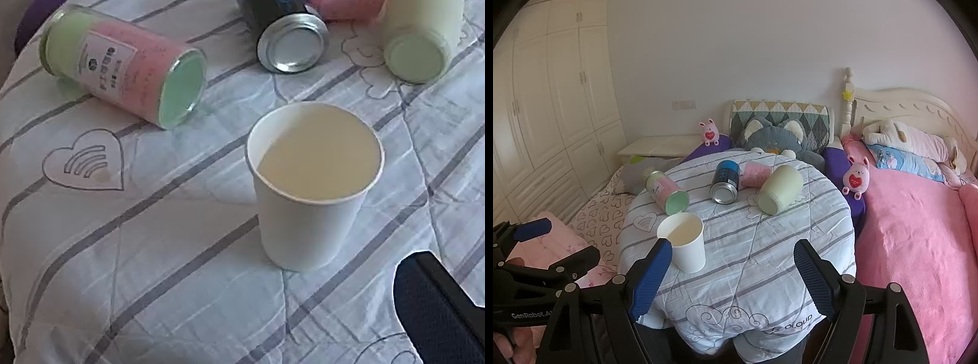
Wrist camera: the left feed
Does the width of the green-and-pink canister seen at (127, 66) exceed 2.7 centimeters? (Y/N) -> Y
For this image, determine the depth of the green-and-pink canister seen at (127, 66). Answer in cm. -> 36.2 centimeters
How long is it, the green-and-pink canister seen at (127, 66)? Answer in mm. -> 146 millimeters
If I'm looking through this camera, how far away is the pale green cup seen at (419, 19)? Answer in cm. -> 36.9 centimeters
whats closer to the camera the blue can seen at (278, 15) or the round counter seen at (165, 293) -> The round counter
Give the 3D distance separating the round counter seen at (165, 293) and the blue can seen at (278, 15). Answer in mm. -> 233 millimeters
